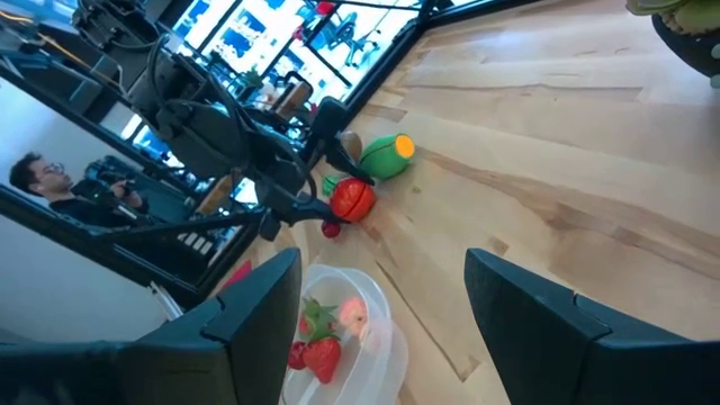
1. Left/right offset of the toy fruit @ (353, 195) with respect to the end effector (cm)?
1.6cm to the left
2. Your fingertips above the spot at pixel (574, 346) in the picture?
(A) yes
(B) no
(A)
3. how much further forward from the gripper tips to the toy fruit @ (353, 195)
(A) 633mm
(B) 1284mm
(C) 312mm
(C)
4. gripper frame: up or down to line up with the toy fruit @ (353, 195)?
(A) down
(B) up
(A)
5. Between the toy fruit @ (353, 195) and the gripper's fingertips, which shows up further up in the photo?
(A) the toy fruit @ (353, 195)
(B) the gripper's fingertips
(A)
